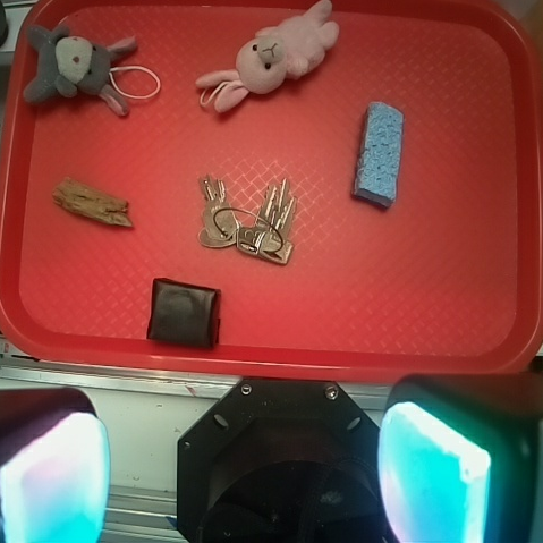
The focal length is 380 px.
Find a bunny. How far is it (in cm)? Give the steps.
Location: (287, 50)
Edges: (256, 33), (281, 84)
Size in the image = √((281 - 256)² + (84 - 33)²) = 57 px
True size ≈ 4.0 cm
Distance from the camera = focal length · true size / size in the image = 380 · 4.0 / 57 = 26.7 cm
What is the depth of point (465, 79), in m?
0.286
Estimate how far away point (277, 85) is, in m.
0.273
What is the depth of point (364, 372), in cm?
26.2
